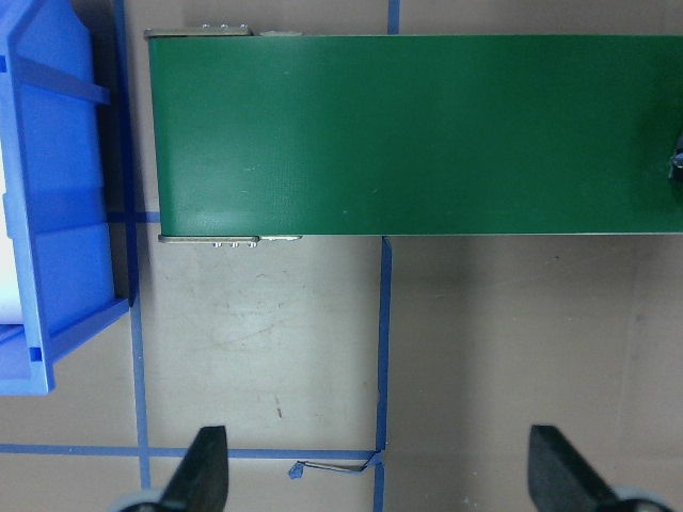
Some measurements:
Query: What distance separates point x=107, y=24 from the camera (millimetres)? No need to be exact.
Result: roughly 434 millimetres
Query: How far is it from point x=51, y=51 over to point x=10, y=456 (millimetres)? No need to be exact.
Result: roughly 408 millimetres
Query: How do point x=105, y=130 and point x=326, y=168 compare, which is closer to the camera?
Result: point x=326, y=168
Query: What's farther from the viewpoint: point x=51, y=51 or point x=136, y=463?
Result: point x=136, y=463
Query: From where this photo was taken, how far away is point x=10, y=456 (millimetres)? No need to be exact.
Result: roughly 508 millimetres
Query: Tell me how far it is between point x=326, y=168 and point x=400, y=310. Answer in millimetres. No need to be exact.
Result: roughly 167 millimetres
Query: Tell me if point x=400, y=310 is nearer to the camera than 300 millimetres. (Y/N)
Result: N
Query: Quick check: how far is point x=107, y=24 from point x=105, y=130 (millimetres)? No need to be exact.
Result: roughly 92 millimetres
